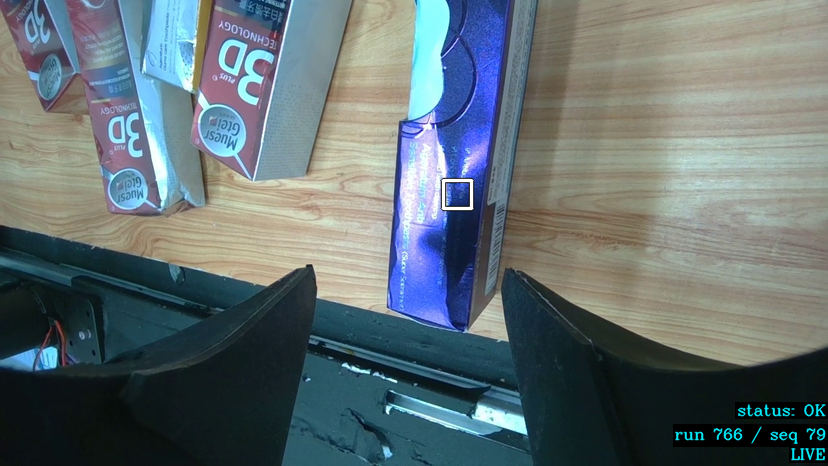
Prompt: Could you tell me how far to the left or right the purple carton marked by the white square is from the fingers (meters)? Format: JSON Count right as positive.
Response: {"right_m": 0.019}

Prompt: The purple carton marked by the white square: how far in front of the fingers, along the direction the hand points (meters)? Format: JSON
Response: {"estimate_m": 0.032}

